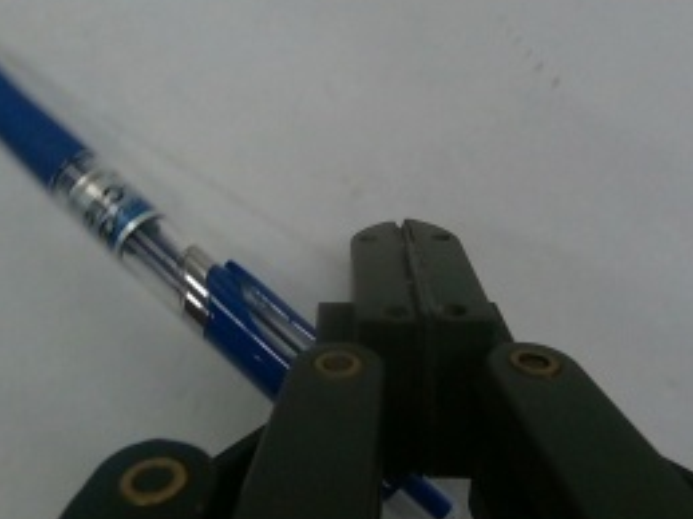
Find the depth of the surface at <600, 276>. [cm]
about 11.3 cm
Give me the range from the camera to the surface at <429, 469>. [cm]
about 7.7 cm
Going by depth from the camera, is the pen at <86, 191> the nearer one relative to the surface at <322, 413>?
no
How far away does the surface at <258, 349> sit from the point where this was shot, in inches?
about 3.4 in
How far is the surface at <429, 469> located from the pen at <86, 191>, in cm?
about 8.4 cm
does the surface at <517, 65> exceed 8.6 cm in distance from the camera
yes
